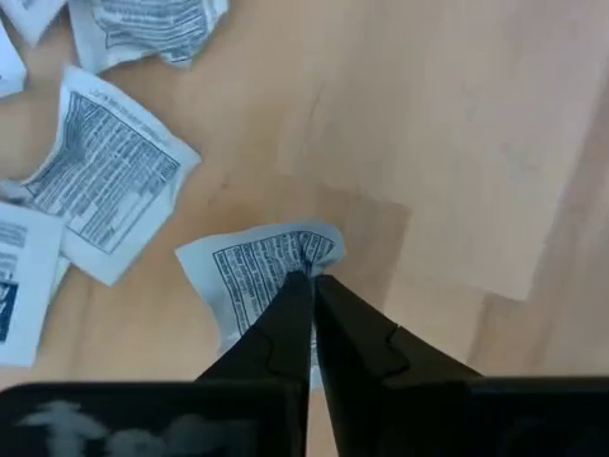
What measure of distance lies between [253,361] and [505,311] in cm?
9.9

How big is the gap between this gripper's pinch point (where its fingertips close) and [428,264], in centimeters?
3.8

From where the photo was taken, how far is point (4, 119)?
111mm

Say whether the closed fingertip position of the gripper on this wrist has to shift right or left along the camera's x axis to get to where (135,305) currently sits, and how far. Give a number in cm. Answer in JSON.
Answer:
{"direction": "left", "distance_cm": 5.6}

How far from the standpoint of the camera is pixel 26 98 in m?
0.111

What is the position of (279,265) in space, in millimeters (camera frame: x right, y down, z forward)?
(-7, 11, 123)

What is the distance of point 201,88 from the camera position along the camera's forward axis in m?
0.114

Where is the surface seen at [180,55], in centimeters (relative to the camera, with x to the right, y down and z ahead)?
(-3.3, -4.6, 10.7)

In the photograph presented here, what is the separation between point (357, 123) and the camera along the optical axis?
0.119 metres

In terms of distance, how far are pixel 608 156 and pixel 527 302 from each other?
4.9 centimetres

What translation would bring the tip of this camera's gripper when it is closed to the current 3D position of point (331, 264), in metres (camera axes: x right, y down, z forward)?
(0.004, -0.008, 0.015)

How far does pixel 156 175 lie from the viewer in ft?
0.381

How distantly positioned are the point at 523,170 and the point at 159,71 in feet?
0.356

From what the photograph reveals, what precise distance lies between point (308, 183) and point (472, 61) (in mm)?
57

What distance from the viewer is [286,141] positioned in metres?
0.118

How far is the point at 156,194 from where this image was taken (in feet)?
0.384

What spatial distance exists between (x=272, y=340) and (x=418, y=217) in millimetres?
71

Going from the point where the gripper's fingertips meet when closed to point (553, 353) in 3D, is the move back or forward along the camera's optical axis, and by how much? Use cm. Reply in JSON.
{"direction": "forward", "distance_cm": 2.6}

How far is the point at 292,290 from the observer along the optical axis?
94mm

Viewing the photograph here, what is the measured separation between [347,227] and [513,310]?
0.194 feet

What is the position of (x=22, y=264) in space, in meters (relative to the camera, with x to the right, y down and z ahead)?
(-0.081, 0.010, 0.113)

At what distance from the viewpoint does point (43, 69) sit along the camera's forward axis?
0.360ft
